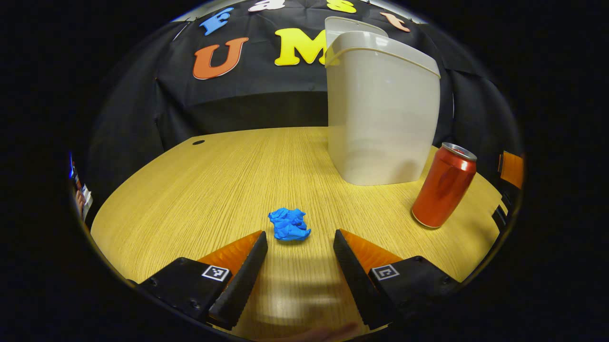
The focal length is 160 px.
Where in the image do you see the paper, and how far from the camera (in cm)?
[289, 224], 13.1 cm

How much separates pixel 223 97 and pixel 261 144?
0.374 m

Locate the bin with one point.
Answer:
[380,109]

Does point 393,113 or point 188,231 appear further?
point 393,113

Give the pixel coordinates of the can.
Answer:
[445,185]

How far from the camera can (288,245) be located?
0.441ft

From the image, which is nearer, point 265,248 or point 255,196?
point 265,248

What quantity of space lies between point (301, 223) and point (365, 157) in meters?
0.138

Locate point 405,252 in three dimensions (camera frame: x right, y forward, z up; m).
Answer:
(0.108, 0.113, -0.093)

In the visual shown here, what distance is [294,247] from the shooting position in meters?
0.133

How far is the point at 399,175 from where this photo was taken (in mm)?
222

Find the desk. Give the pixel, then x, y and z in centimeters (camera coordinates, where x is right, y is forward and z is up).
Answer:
[190, 199], at (-17.3, 18.5, -4.4)

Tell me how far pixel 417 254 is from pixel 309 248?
12.0 centimetres

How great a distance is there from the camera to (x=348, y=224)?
158mm

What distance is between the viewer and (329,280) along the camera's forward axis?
0.098 m

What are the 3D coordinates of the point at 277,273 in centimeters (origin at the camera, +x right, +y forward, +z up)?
(-2.2, 10.5, -9.8)

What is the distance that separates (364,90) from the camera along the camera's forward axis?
0.151 meters

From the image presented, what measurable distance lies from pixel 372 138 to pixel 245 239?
20.2 cm

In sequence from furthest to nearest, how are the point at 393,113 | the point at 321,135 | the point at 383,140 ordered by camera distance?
1. the point at 321,135
2. the point at 383,140
3. the point at 393,113

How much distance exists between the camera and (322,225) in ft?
0.518

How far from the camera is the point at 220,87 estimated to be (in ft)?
1.576
